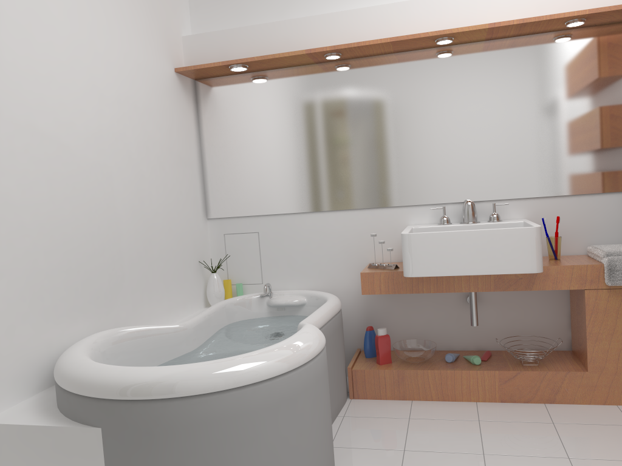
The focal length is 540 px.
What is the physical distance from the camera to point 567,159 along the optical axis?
2.94 metres

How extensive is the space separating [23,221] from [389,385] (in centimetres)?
197

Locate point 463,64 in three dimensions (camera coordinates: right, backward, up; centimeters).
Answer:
(85, -303, 95)

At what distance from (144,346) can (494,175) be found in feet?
6.76

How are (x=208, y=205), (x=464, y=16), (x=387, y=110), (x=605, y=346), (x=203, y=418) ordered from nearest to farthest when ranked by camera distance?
(x=203, y=418), (x=605, y=346), (x=464, y=16), (x=387, y=110), (x=208, y=205)

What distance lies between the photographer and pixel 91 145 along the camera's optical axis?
2.38m

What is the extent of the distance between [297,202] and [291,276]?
0.47 m

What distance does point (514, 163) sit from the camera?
9.86 ft

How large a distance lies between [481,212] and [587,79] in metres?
0.89

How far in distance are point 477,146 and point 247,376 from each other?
2.02 meters

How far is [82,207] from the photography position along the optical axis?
2307 millimetres

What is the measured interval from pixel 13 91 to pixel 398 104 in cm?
199

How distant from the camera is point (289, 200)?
11.0 ft

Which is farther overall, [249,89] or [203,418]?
[249,89]

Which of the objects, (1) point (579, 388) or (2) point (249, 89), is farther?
(2) point (249, 89)

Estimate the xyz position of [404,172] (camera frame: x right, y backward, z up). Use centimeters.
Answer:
(55, -316, 36)

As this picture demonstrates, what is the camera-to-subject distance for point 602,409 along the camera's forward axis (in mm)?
2634

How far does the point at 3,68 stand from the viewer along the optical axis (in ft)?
6.33

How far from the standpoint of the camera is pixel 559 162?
9.67 feet

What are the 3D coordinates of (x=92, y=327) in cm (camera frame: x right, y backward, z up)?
(-94, -232, -41)

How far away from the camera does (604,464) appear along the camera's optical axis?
2.14 meters

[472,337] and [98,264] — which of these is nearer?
[98,264]

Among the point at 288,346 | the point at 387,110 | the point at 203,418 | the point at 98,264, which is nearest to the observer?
the point at 203,418
